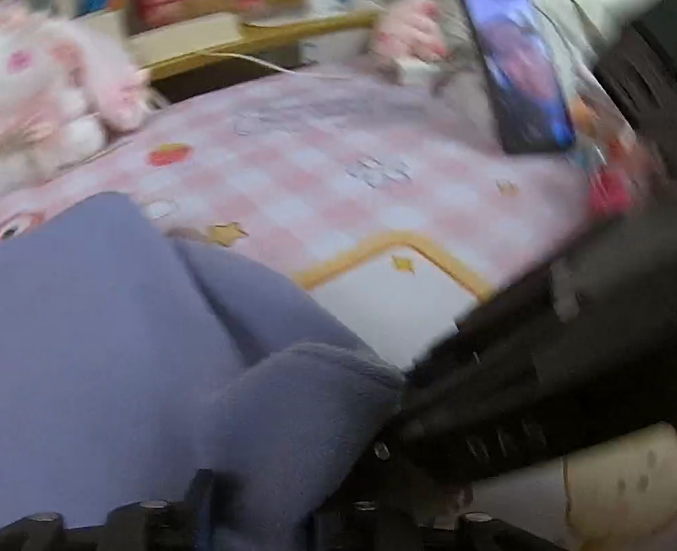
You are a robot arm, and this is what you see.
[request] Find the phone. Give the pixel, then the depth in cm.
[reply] x=524, y=68, 39.1 cm
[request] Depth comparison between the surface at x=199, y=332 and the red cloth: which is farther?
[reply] red cloth not found
